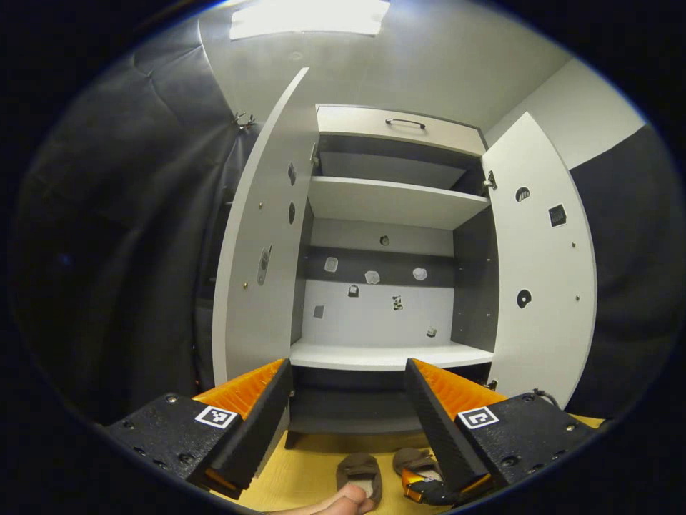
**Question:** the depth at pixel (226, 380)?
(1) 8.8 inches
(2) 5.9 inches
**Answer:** 2

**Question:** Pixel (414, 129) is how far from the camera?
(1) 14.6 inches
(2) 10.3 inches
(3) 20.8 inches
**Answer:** 3

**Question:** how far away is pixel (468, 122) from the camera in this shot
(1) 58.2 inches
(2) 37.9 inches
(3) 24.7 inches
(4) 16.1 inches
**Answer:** 1

